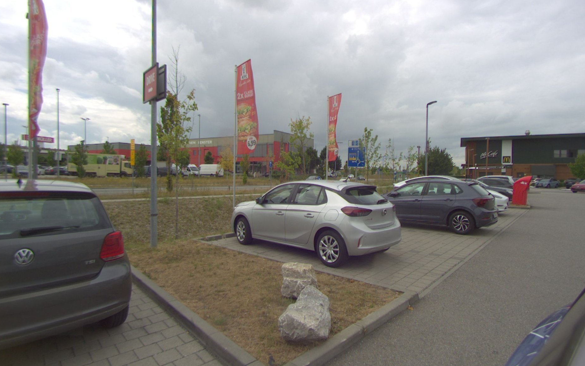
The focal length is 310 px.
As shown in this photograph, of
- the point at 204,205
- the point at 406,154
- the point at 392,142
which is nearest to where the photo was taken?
the point at 204,205

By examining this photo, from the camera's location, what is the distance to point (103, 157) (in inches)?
1707

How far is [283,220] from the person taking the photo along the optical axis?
6.18m

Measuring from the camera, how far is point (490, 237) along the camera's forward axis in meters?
7.78

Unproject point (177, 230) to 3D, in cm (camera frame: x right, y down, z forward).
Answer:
(-426, 170, 1155)

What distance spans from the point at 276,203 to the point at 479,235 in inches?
221

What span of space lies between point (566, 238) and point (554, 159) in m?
67.4

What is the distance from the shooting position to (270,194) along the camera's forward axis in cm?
673

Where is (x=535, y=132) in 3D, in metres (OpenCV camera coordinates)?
(45.69, -9.10, 59.20)

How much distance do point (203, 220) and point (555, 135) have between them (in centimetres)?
7032

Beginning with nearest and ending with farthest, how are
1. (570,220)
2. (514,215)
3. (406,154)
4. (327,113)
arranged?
(570,220) < (514,215) < (327,113) < (406,154)

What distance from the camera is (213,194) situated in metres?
21.2

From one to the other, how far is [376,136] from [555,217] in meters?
11.9

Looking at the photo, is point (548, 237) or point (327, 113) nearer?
point (548, 237)

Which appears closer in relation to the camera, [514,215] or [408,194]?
[408,194]

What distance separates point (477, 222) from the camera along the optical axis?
8.40m

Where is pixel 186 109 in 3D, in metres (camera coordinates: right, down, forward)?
(-3.79, -2.52, 11.06)

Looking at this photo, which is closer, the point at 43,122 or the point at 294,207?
the point at 294,207

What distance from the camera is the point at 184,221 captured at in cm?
1431

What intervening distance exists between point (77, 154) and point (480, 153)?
232 ft

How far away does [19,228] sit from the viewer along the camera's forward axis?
2529mm

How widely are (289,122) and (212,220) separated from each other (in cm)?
616

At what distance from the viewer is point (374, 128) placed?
70.4ft
